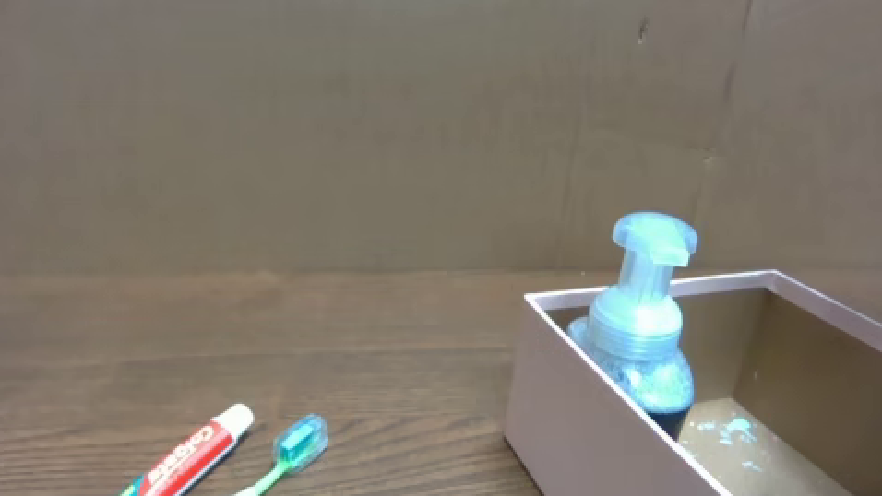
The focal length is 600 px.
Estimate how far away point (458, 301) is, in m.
0.567
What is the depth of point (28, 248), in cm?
57.2
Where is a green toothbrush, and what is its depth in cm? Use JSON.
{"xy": [299, 443], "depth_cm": 35.1}
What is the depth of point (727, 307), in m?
0.388
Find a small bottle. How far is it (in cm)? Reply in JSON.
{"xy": [628, 330], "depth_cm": 27.7}
